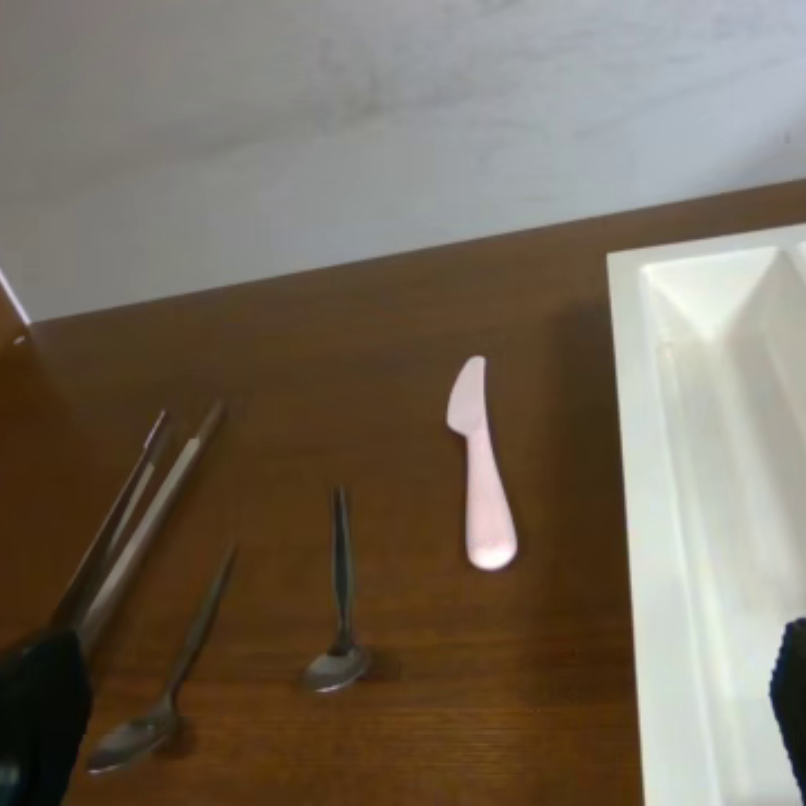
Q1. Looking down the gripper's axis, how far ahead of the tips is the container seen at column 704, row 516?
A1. 18.2 cm

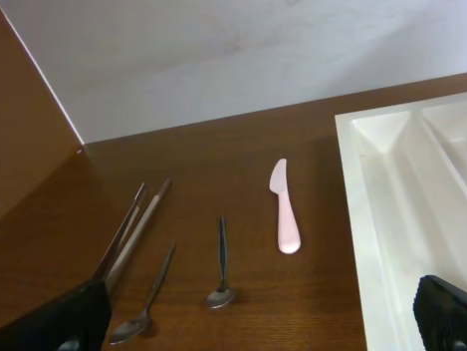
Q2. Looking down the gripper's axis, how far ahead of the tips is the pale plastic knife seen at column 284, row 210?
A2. 23.2 cm

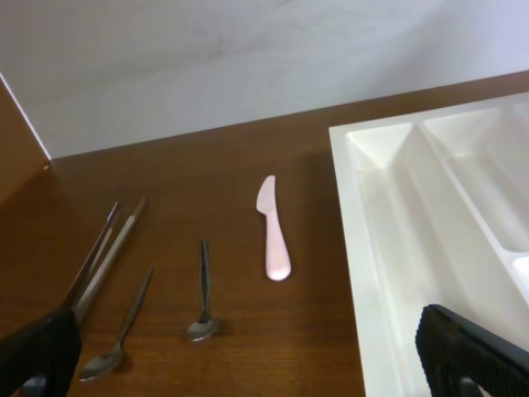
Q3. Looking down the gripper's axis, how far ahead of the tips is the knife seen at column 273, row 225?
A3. 24.4 cm

